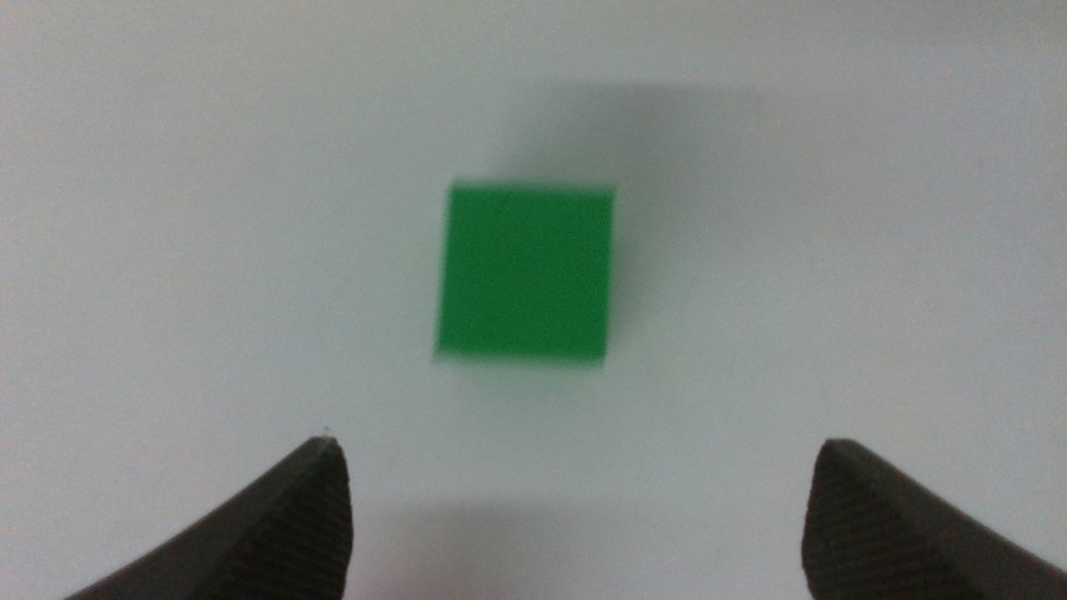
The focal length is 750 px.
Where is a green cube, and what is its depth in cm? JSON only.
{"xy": [527, 250], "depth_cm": 21.1}
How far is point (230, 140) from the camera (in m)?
0.262
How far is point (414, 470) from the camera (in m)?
0.258
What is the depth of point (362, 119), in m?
0.264
